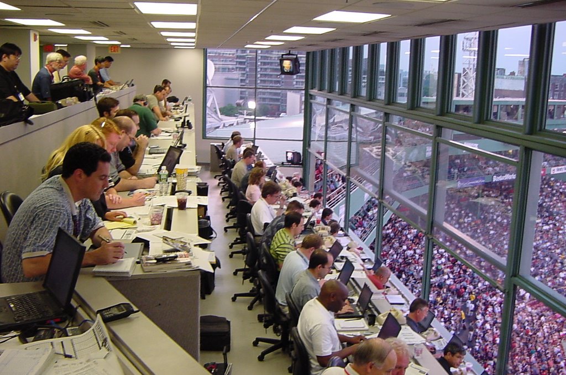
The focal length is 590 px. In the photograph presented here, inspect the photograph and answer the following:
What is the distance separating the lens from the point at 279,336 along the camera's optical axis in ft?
21.2

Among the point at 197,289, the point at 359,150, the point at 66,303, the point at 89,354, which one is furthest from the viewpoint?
the point at 359,150

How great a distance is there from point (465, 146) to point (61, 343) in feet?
19.0

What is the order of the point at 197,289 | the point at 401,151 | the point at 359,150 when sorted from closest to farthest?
1. the point at 197,289
2. the point at 401,151
3. the point at 359,150

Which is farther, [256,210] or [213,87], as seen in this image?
[213,87]

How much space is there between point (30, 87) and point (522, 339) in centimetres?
867

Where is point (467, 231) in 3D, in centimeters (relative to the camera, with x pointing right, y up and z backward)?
(216, -51, -694)

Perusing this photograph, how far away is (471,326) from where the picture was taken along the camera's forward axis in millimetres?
6785

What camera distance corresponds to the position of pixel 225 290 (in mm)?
7762

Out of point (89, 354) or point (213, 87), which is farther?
point (213, 87)

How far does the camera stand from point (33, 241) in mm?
2574

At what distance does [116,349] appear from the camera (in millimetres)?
2062

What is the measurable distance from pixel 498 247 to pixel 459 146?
1.43 metres

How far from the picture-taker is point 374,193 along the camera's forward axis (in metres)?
10.4

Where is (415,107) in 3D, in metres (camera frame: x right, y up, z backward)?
(1.94, 1.17, -8.68)

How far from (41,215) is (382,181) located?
7831 mm

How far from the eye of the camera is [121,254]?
2941 millimetres

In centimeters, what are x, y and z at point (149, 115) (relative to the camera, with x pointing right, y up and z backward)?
(-197, 106, -876)

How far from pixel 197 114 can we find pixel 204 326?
12.3m

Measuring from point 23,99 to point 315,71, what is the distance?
10681mm

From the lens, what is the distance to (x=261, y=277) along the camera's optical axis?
5.48 metres

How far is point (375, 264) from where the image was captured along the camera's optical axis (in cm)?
693

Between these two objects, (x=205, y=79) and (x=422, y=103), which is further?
(x=205, y=79)
